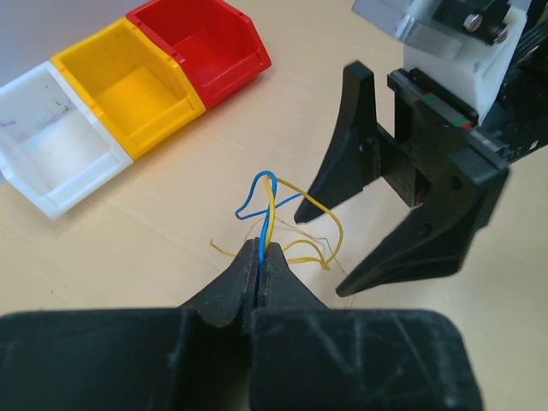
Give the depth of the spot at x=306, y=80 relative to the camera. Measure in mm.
Maybe 505 millimeters.

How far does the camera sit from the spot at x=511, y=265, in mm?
Approximately 374 millimeters.

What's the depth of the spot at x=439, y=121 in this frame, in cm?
That's 16.5 centimeters.

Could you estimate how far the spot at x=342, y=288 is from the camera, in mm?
Looks like 221 millimeters.

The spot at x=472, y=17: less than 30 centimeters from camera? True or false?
True.

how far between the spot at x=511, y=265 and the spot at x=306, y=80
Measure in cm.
Close to 36.3 centimeters.

